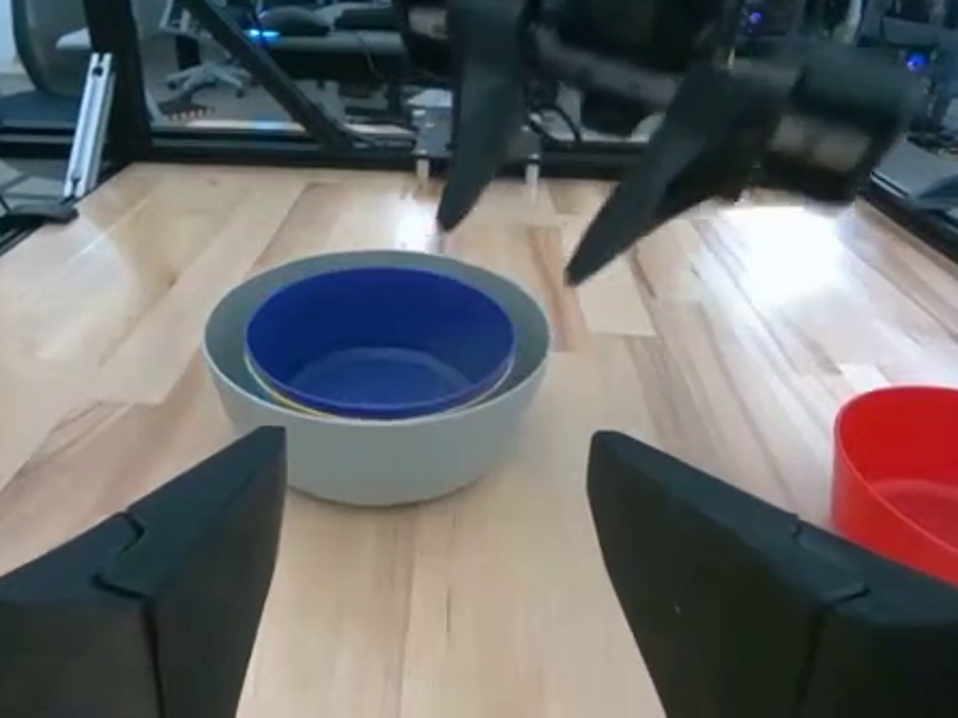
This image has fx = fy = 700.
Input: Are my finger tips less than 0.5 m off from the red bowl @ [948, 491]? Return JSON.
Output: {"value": true}
